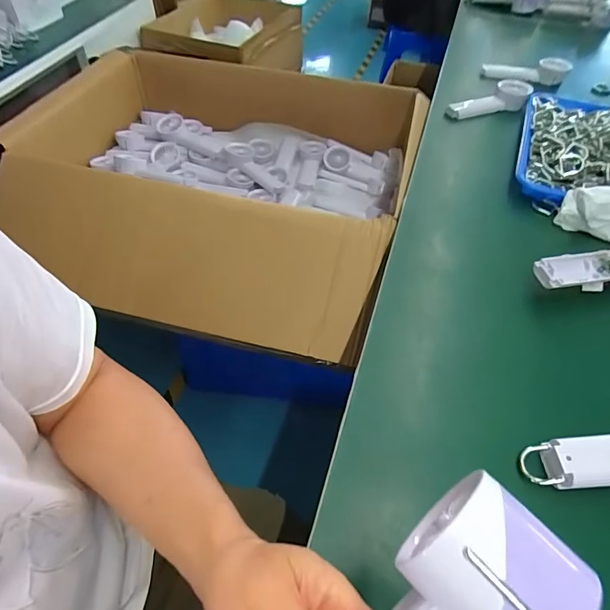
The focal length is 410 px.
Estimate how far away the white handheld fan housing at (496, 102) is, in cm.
76.6
